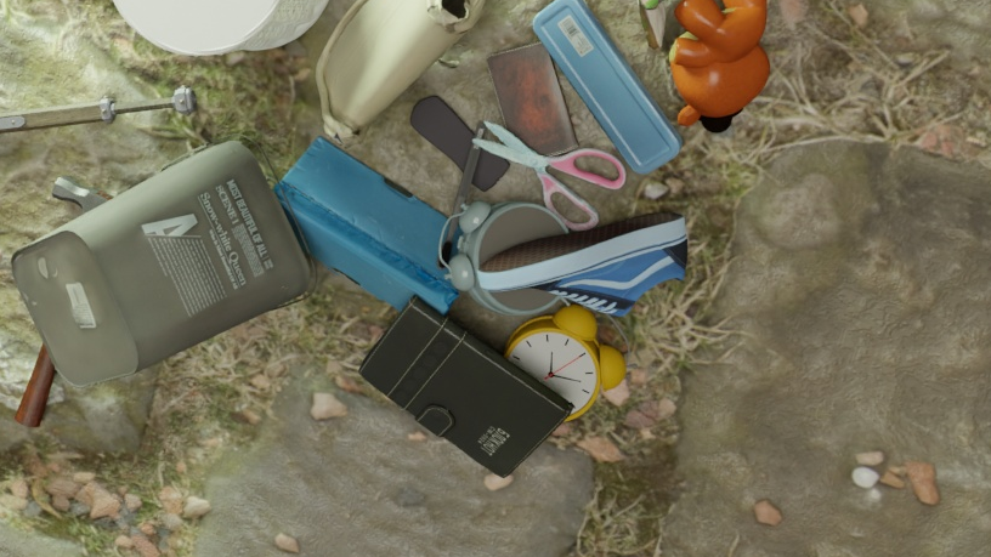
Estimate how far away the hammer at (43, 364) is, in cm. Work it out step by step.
Opposite edges: (81, 185), (15, 420)
Actual span across the view ≈ 28.6 cm
Span in pixels = √((81 - 15)² + (420 - 185)²) = 244 px
Focal length ≈ 1110 px
Distance from the camera = focal length · actual span / span in pixels = 1110 · 28.6 / 244 = 130.1 cm
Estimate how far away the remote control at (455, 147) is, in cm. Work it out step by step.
Opposite edges: (416, 102), (498, 181)
Actual span across the view ≈ 12.5 cm
Span in pixels = √((498 - 416)² + (181 - 102)²) = 114 px
Distance from the camera = focal length · actual span / span in pixels = 1110 · 12.5 / 114 = 121.7 cm
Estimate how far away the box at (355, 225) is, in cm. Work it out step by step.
Opposite edges: (279, 182), (458, 296)
Actual span across the view ≈ 23.6 cm
Span in pixels = √((458 - 279)² + (296 - 182)²) = 212 px
Distance from the camera = focal length · actual span / span in pixels = 1110 · 23.6 / 212 = 123.6 cm
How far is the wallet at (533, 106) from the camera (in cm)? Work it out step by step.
Opposite edges: (516, 47), (548, 155)
Actual span across the view ≈ 12.2 cm
Span in pixels = √((548 - 516)² + (155 - 47)²) = 113 px
Distance from the camera = focal length · actual span / span in pixels = 1110 · 12.2 / 113 = 119.8 cm
